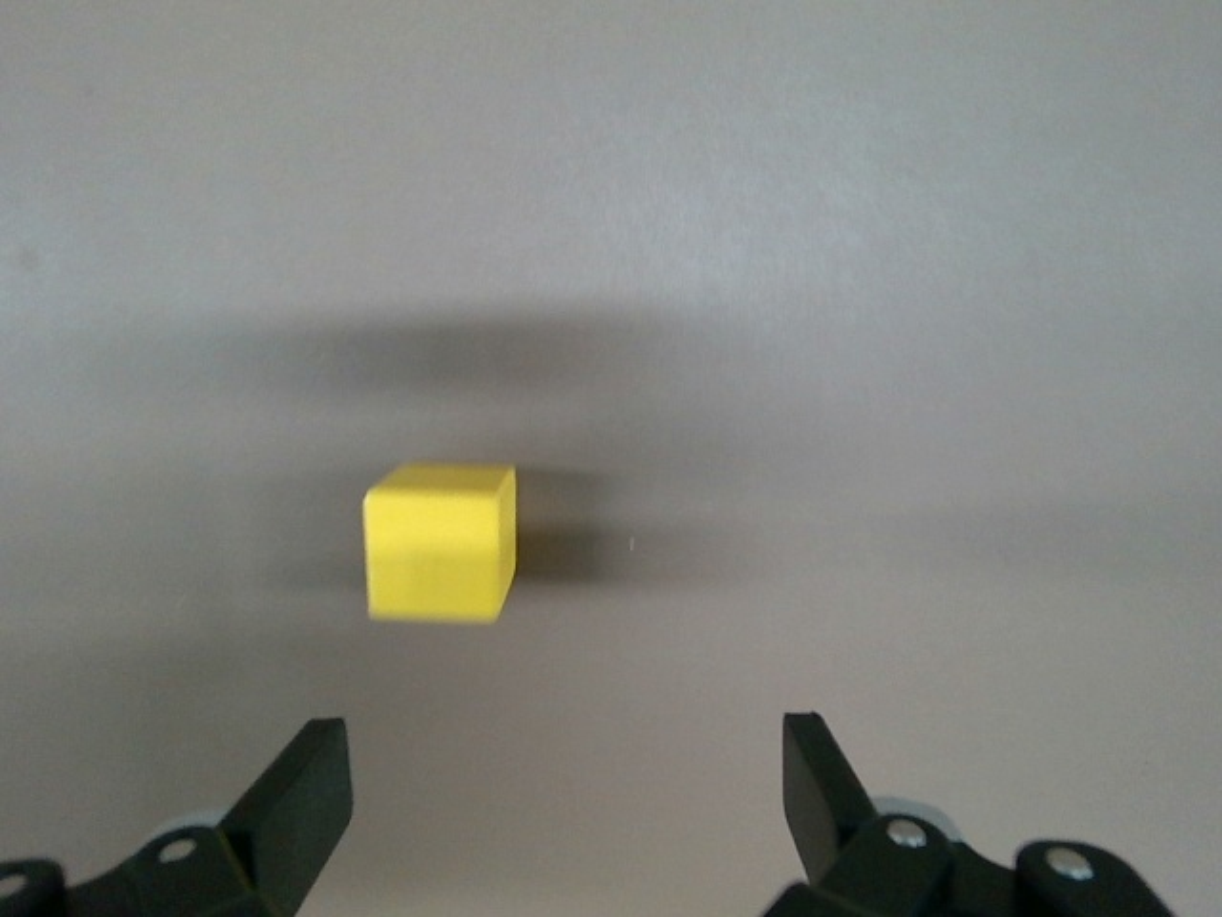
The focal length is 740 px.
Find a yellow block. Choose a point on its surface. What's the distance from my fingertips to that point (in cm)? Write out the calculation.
Where the fingertips would meet: at (567, 730), depth: about 16.4 cm
Yellow block: at (440, 520), depth: about 28.0 cm
Forward = object depth - fingertip depth = 28.0 - 16.4 = 11.6 cm
Right of the fingertips: about -5.6 cm
Down from the fingertips: about -3.7 cm
Straight-line distance = sqrt(forward^2 + right^2 + down^2) = sqrt(11.6^2 + (-5.6)^2 + (-3.7)^2) = 13.4 cm
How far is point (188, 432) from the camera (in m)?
0.321
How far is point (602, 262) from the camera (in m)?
0.304
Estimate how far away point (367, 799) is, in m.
0.360
